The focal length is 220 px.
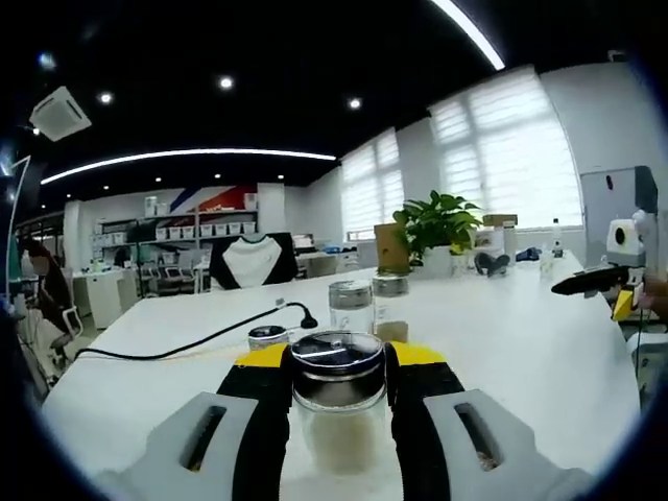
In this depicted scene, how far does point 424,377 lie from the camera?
68 mm

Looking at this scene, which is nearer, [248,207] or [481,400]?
[481,400]

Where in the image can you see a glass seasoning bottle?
(337, 418)

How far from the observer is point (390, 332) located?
287mm

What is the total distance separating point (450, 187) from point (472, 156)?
49.3 centimetres

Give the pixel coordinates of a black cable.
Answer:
[198, 341]

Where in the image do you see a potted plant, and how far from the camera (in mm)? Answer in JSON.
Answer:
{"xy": [436, 224], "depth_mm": 818}

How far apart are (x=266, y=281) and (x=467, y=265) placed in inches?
36.10

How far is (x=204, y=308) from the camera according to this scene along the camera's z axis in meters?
0.583

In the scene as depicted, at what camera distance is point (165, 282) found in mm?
3244

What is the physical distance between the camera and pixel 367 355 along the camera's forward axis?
86 mm

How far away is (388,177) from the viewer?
10.695ft

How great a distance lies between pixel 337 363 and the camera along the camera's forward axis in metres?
0.081

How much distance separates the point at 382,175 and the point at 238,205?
336.4 cm

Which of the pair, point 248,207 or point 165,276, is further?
point 248,207

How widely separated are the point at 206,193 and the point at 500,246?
18.013 ft

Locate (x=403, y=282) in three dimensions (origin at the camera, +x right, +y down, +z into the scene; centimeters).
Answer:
(8.6, 4.7, 29.4)

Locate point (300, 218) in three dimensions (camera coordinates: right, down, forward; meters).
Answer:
(-1.029, -0.746, 5.424)

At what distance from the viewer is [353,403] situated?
0.263 feet

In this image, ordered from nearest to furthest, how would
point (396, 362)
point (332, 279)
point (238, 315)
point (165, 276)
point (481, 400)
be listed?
point (481, 400), point (396, 362), point (238, 315), point (332, 279), point (165, 276)
